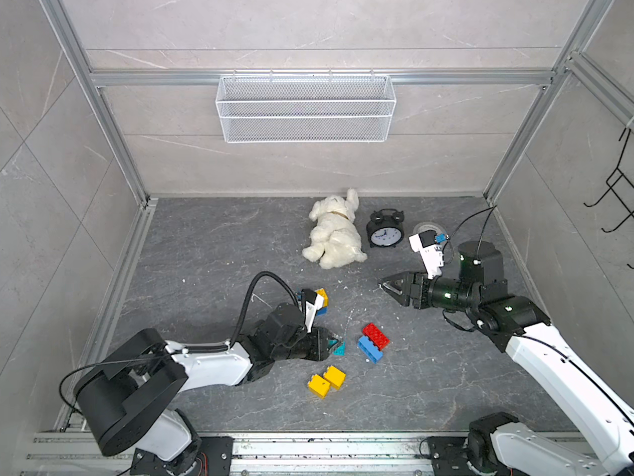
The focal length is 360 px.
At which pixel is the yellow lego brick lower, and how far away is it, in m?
(320, 386), 0.818 m
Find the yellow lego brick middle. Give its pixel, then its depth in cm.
(336, 378), 83.1 cm
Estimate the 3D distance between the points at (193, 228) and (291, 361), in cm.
52.2
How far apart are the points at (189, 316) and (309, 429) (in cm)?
40.8
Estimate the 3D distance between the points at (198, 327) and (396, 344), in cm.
50.4
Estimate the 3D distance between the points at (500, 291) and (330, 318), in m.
0.448
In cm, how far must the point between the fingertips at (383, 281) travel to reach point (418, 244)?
11.2
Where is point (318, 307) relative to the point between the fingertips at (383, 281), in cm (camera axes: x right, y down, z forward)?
-13.2, 6.4, 4.4
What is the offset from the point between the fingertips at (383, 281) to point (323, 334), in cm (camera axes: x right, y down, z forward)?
-12.5, 10.7, -0.8
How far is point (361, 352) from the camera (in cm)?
89.5
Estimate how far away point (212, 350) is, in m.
0.569
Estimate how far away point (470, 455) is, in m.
0.719
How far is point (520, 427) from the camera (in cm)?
63.5
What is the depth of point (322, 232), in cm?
98.4
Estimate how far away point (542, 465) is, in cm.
54.0
